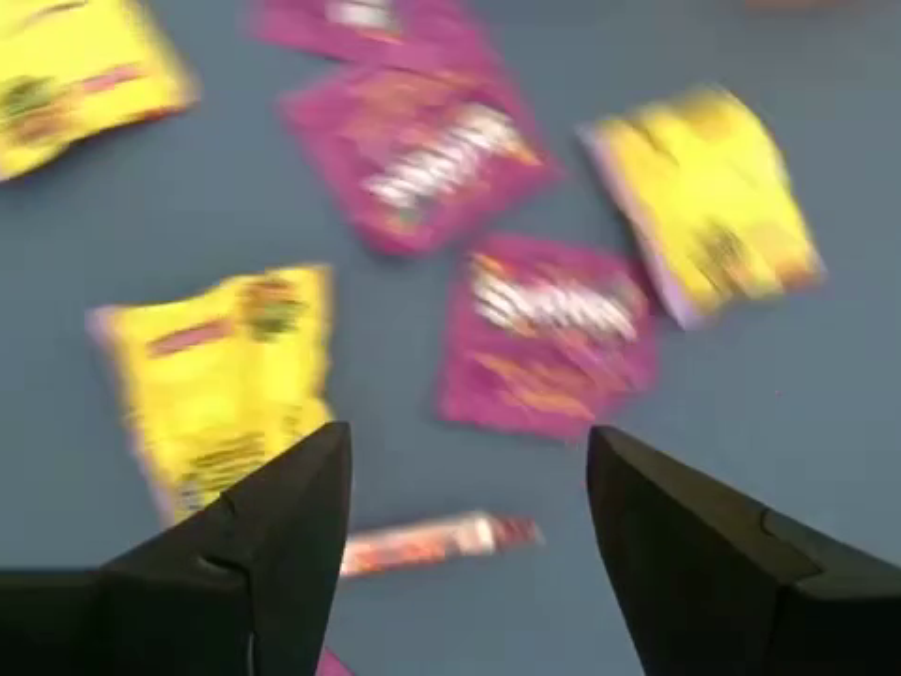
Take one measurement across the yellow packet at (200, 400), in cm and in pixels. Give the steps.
Physical size ≈ 6.4 cm
Endpoints: (129, 419), (327, 368)
Size in pixels = √((327 − 129)² + (419 − 368)²) = 204 px
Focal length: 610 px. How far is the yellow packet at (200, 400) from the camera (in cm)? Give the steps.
Distance = focal length × physical size ÷ size in pixels = 610 × 6.4 ÷ 204 = 19.1 cm
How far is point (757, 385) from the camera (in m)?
0.244
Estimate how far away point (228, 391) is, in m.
0.191
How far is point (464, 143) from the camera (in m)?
0.230
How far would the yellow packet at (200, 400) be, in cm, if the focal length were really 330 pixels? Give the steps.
Distance = focal length × physical size ÷ size in pixels = 330 × 6.4 ÷ 204 = 10.4 cm
